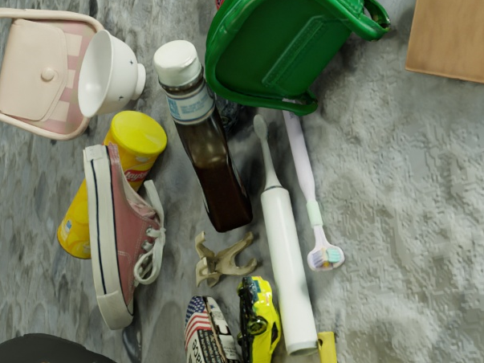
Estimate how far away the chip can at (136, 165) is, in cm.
93.7
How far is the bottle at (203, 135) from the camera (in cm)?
65.2
